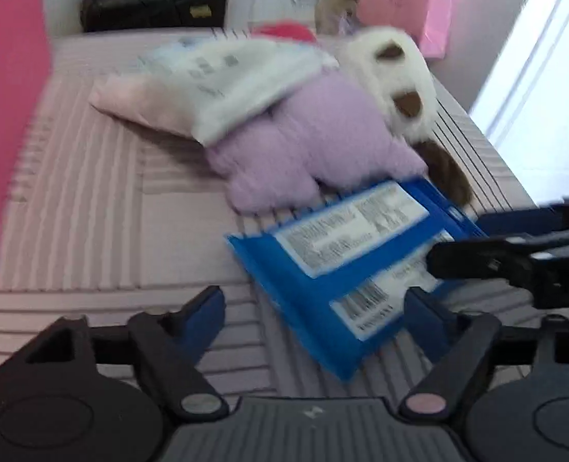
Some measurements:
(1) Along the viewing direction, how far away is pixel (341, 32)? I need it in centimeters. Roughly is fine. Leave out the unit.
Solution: 108
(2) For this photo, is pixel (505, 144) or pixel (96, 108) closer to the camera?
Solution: pixel (96, 108)
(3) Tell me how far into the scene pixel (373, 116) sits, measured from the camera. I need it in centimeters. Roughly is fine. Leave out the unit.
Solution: 21
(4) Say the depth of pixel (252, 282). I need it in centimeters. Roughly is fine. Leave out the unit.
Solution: 18
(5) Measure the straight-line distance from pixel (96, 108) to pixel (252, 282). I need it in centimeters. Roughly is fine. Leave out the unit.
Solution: 17
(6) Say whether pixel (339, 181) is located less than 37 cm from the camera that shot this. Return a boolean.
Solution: True
